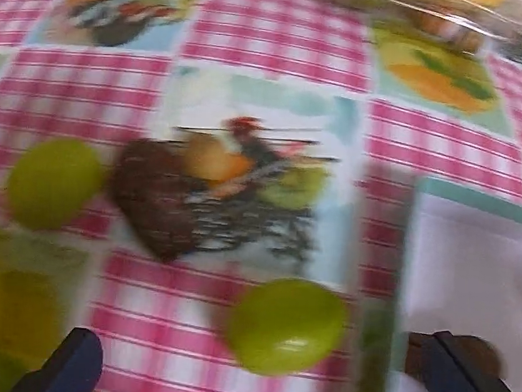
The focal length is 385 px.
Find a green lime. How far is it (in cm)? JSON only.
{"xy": [286, 326], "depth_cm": 13.9}
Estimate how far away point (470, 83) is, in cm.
25.5
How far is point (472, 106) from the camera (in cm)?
24.1
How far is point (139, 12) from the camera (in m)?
0.243
